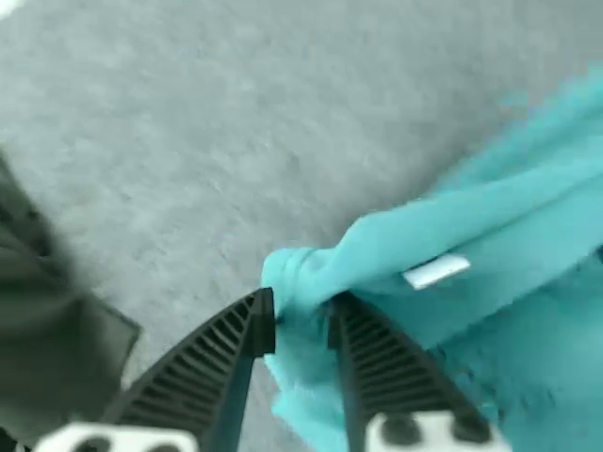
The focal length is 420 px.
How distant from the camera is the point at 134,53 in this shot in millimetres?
300

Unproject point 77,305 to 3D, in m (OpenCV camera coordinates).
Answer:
(-0.122, 0.043, 0.234)

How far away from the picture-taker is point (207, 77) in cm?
27.5

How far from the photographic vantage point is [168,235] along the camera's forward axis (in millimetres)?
245

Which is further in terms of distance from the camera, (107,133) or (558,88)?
(107,133)

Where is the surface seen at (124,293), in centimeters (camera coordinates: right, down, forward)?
(-9.9, 3.8, 24.1)

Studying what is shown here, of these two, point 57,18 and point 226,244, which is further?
point 57,18

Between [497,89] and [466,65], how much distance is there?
0.072ft

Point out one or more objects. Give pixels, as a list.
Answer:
- small white tag [434, 271]

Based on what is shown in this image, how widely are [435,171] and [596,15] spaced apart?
4.65 inches

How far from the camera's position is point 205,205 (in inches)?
9.63

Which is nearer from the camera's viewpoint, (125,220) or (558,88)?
(558,88)

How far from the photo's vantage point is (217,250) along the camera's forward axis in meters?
0.23

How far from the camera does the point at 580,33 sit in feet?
0.71

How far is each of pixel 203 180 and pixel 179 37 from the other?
0.11 m

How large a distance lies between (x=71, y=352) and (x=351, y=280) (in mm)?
169

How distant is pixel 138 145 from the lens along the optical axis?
27.3 centimetres

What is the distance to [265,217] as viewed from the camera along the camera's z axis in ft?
0.76
